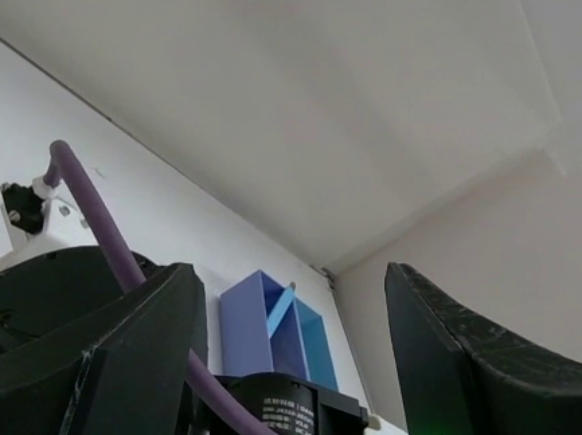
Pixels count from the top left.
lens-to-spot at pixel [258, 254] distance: 89.4 cm
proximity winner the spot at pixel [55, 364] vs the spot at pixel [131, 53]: the spot at pixel [55, 364]
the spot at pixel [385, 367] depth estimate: 101.2 cm
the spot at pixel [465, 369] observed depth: 7.5 cm
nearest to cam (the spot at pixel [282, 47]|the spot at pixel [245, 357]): the spot at pixel [245, 357]
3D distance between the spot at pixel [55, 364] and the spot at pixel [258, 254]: 81.6 cm
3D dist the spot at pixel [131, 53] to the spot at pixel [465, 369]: 70.7 cm
